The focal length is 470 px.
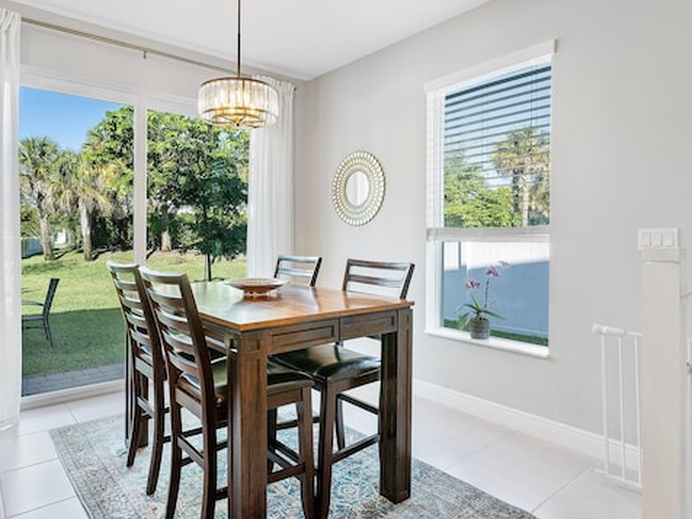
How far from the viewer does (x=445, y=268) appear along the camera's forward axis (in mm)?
3468

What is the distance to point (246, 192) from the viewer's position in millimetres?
4108

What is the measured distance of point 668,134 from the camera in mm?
2343

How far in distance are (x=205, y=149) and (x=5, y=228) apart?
1.65 m

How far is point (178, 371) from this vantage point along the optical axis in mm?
1875

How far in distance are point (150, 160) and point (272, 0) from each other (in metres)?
1.51

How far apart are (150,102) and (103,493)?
2.70 metres

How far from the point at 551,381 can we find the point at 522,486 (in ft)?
2.40

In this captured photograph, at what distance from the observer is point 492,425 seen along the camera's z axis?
9.88 ft

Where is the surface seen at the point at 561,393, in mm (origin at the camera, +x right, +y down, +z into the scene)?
(1194, 742, 2772)

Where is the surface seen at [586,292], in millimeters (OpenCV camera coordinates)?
(1282, 175, 2658)

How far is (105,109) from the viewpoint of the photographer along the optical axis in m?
3.27

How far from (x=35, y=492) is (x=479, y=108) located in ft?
10.7

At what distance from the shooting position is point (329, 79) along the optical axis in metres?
4.22

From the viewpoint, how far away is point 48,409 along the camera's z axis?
2993 mm

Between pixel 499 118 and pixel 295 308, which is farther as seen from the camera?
pixel 499 118

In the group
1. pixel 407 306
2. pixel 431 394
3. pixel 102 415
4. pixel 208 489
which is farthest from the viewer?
pixel 431 394

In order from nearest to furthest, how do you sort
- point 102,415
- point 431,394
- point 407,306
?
point 407,306 → point 102,415 → point 431,394

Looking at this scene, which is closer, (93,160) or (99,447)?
(99,447)

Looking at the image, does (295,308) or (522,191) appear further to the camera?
(522,191)

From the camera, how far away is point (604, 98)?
255 cm

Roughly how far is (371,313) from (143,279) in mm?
926

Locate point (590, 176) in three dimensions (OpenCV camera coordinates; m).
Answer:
(1.30, -0.45, 2.61)
